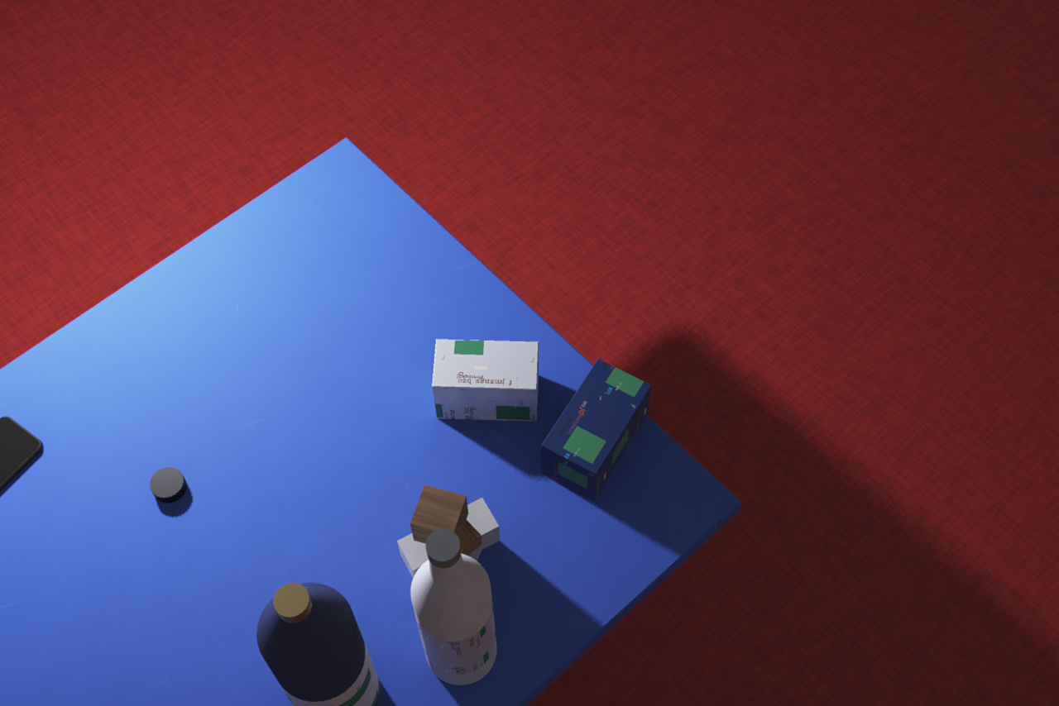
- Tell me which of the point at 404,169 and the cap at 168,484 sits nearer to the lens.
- Going with the cap at 168,484.
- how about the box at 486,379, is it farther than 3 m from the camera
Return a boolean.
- false
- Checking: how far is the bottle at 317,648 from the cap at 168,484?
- Around 0.43 m.
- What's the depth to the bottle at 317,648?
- About 1.11 m from the camera.
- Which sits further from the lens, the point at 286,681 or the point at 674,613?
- The point at 674,613 sits farther back.
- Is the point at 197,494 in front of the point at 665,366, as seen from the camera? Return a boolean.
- true
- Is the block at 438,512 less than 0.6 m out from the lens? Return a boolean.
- false
